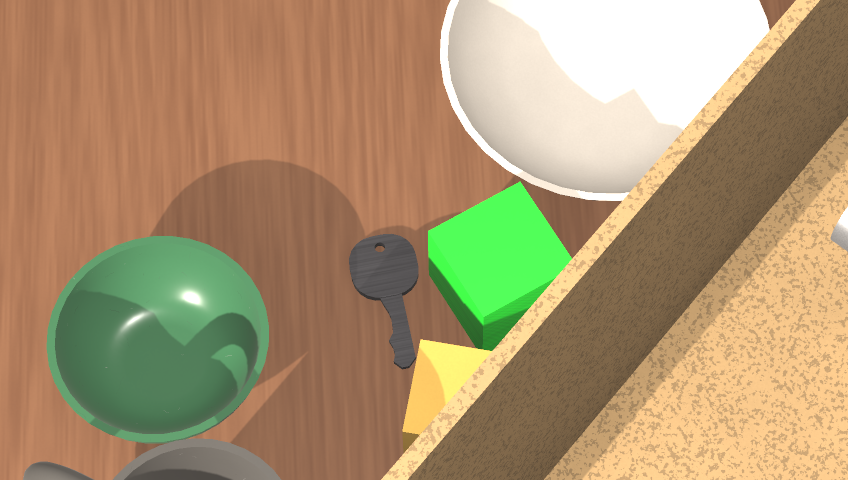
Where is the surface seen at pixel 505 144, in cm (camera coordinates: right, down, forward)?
(3.1, -3.6, 92.3)

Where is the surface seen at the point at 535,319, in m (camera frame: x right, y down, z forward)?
(0.033, 0.024, 0.725)

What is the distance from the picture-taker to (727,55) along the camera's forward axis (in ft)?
3.083

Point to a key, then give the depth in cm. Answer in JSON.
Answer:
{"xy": [388, 284], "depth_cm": 91.2}

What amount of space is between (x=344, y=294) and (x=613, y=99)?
0.432 ft

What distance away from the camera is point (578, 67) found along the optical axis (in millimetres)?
949

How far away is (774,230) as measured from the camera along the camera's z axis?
3.018ft

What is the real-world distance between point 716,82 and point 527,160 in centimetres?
8.2

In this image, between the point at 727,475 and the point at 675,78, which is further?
the point at 675,78

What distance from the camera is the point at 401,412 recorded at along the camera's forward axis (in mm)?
894

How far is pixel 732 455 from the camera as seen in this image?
88.3 cm

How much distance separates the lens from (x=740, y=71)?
75.9 cm

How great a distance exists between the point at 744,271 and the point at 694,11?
11.0cm

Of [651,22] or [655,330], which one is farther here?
[651,22]

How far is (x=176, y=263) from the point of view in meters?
0.900

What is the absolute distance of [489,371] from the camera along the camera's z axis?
71.8 cm

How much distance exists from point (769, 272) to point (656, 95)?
0.279 ft

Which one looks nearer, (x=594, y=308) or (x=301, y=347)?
(x=594, y=308)
